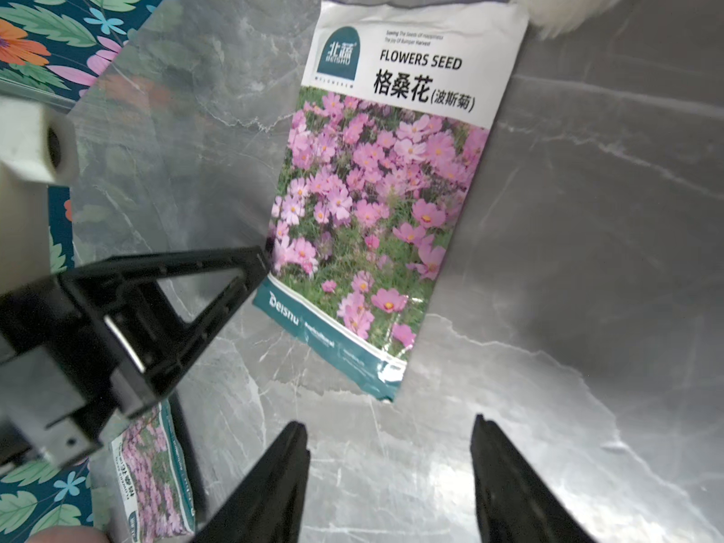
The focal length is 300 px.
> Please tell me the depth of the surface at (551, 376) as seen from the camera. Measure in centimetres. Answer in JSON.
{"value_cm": 11.4}
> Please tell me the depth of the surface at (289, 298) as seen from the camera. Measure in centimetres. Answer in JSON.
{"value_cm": 18.8}
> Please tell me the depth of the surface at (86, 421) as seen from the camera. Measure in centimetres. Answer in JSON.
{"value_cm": 13.0}
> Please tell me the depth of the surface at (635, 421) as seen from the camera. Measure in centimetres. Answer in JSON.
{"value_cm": 10.0}
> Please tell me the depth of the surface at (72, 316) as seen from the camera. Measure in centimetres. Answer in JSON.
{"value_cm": 13.3}
